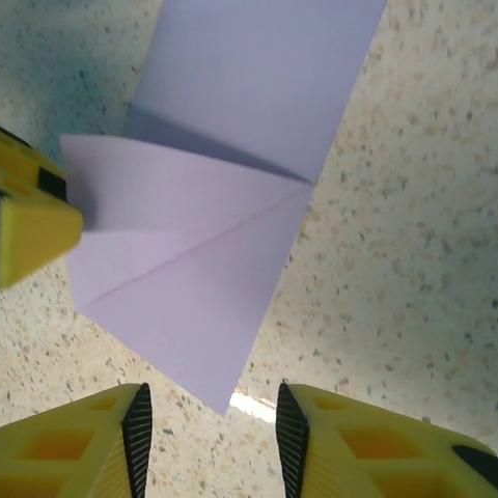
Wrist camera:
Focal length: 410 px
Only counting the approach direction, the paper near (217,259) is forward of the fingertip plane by 3 in.
